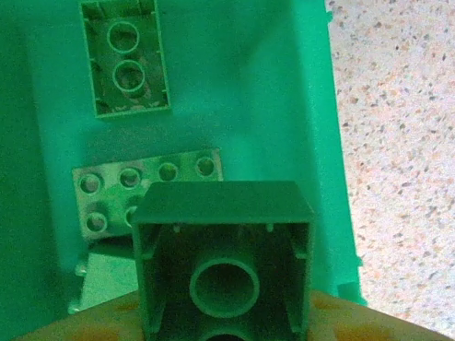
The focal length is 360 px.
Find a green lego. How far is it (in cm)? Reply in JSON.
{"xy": [224, 253], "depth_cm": 6.9}
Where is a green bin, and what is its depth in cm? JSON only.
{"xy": [311, 87], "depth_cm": 10.2}
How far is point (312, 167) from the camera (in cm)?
10.5
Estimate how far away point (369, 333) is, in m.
0.07
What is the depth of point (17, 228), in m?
0.13
